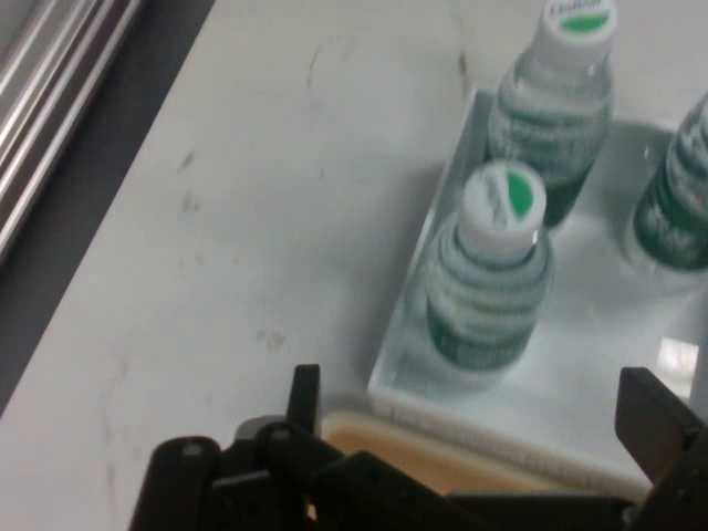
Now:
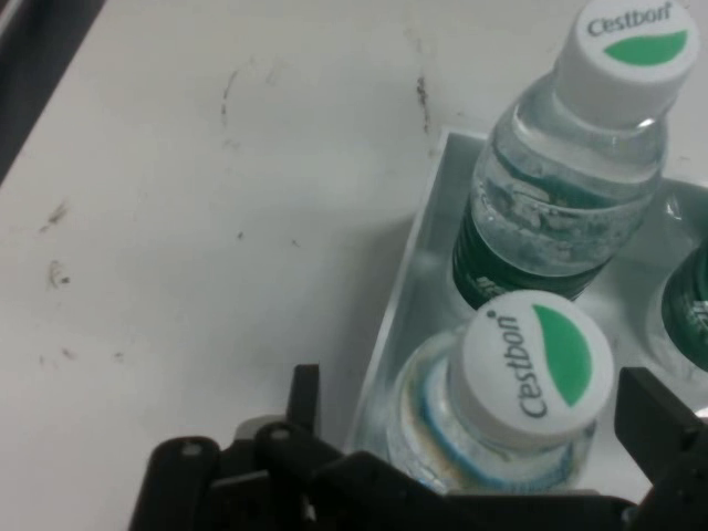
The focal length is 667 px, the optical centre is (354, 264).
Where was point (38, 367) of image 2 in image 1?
[177, 265]
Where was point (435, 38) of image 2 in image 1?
[474, 22]
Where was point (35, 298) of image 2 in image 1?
[173, 217]
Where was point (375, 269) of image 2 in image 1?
[422, 198]
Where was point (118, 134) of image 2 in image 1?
[229, 99]
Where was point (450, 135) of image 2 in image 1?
[478, 91]
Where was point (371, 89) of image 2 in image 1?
[422, 62]
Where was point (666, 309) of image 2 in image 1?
[636, 220]
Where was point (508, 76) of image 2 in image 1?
hidden
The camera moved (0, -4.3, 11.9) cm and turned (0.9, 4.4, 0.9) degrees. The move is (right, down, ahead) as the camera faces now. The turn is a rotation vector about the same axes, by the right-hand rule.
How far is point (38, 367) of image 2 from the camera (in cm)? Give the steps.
Same point in image 1: (177, 265)
Lens distortion: small
Corrected for the turn = (177, 265) rotated by (-0.9, -4.4, -0.9) degrees = (121, 279)
Disparity in y = 279 - 367 = -88 px
Pixels from centre = 279 - 264 = 15 px
Depth = (focal length * move down - pixels from centre * move ahead) / disparity = (667 * (-4.3) - 15 * 11.9) / (-88) = (-2868.1 - 178.5) / (-88) = -3046.6 / (-88) = 34.6 cm
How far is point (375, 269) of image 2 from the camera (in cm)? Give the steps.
Same point in image 1: (422, 198)
Lens distortion: small
Corrected for the turn = (422, 198) rotated by (-0.9, -4.4, -0.9) degrees = (370, 208)
Disparity in y = 208 - 269 = -61 px
Pixels from centre = 208 - 264 = -56 px
Depth = (focal length * move down - pixels from centre * move ahead) / disparity = (667 * (-4.3) - (-56) * 11.9) / (-61) = (-2868.1 - (-666.4)) / (-61) = -2201.7 / (-61) = 36.1 cm
